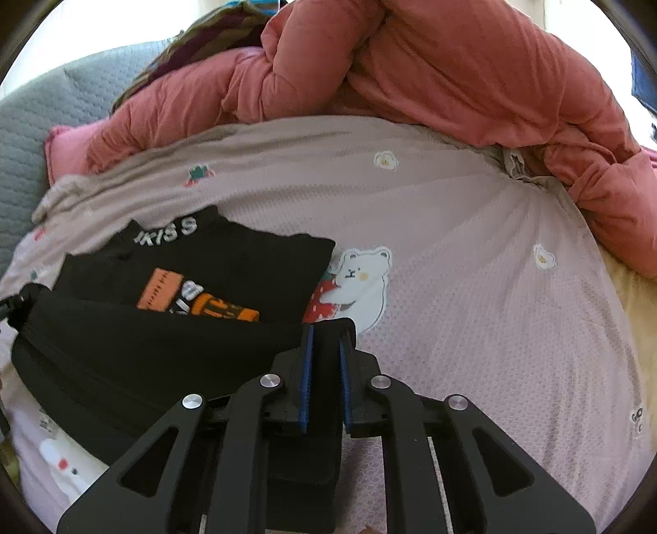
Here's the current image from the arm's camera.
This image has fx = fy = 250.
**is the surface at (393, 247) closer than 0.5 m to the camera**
yes

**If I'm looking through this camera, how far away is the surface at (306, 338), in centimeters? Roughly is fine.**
11 cm

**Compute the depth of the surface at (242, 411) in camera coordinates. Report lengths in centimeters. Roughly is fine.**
6 cm

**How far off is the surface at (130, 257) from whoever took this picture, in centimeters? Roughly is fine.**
23 cm

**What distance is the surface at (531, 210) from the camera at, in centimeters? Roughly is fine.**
24 cm

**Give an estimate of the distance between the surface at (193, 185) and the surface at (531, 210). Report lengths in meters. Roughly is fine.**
0.47 m

